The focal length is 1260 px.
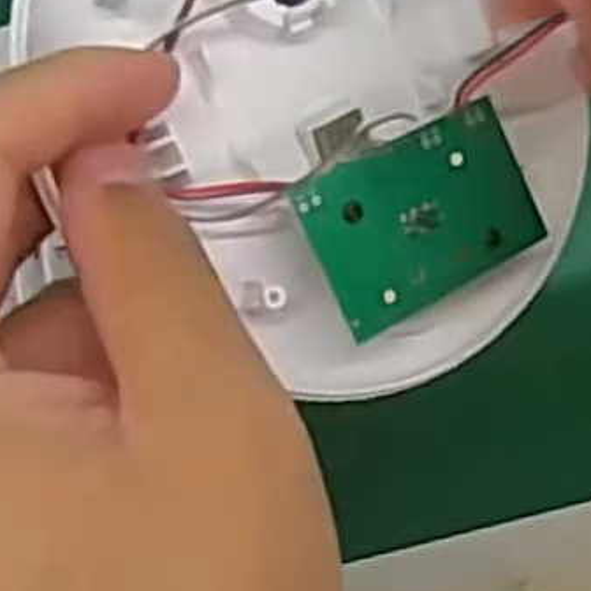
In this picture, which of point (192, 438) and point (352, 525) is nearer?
point (192, 438)

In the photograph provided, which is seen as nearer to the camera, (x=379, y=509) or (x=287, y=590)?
(x=287, y=590)

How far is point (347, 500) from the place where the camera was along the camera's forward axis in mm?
306

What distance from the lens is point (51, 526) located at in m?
0.160

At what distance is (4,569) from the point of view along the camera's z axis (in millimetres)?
159

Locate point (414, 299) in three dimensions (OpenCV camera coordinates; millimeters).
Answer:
(21, 1, 219)

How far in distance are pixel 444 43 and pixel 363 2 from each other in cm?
1.8

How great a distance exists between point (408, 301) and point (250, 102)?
0.045 metres

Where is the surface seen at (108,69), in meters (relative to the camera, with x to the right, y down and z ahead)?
(-0.029, -0.035, 0.196)

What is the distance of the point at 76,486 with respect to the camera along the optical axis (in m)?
0.163

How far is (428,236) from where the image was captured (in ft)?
0.722

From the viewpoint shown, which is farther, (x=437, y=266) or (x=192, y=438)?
(x=437, y=266)

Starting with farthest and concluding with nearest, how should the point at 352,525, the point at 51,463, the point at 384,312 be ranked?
the point at 352,525, the point at 384,312, the point at 51,463

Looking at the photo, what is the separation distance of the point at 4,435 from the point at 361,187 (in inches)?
3.19

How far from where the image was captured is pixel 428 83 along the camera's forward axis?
240 mm

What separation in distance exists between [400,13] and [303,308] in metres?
0.060

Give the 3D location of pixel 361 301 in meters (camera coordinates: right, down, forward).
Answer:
(0.011, 0.001, 0.215)

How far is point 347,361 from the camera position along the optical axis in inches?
8.91

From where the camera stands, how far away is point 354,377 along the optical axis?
226 mm

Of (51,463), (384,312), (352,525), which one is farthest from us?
(352,525)

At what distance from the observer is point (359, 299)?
21.5 cm

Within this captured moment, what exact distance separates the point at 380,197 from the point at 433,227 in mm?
11
